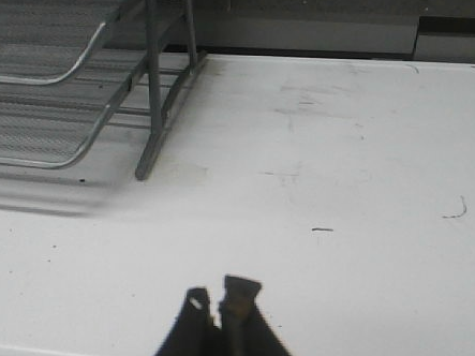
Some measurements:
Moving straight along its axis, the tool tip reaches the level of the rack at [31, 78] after 268 millimeters.
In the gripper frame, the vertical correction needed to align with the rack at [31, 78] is 9 millimeters up.
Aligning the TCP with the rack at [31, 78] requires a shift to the left.
